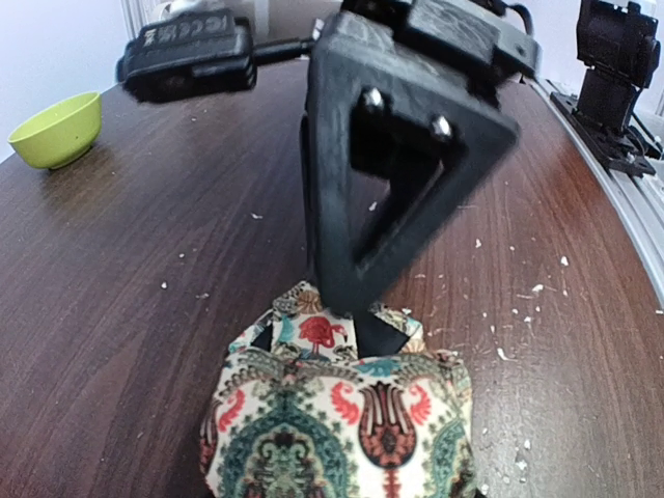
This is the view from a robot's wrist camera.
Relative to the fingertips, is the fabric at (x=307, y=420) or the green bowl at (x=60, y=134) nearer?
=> fabric
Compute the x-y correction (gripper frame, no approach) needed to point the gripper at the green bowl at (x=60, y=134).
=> left: 26.4 cm, up: 9.5 cm
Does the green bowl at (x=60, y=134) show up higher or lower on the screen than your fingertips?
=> higher
